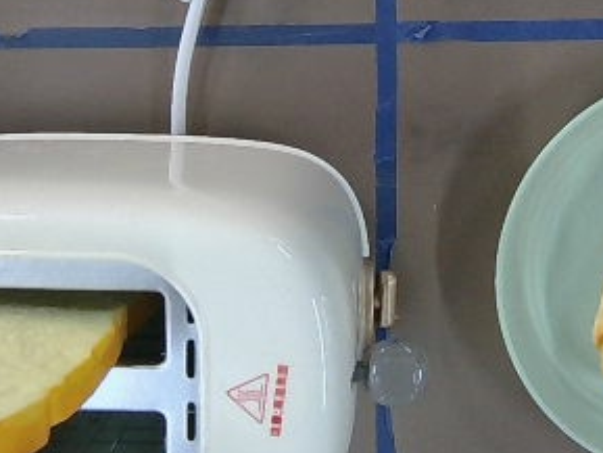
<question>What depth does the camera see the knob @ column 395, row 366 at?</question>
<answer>Close to 35.2 centimetres.</answer>
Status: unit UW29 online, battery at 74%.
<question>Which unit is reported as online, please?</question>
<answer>Unit UW29</answer>
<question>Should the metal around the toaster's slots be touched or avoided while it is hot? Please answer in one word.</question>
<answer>Avoided</answer>
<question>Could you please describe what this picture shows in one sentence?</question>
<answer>A white toaster with a slice of bread in it sits on a brown surface marked with blue tape, next to a pale green plate that is partly in view.</answer>
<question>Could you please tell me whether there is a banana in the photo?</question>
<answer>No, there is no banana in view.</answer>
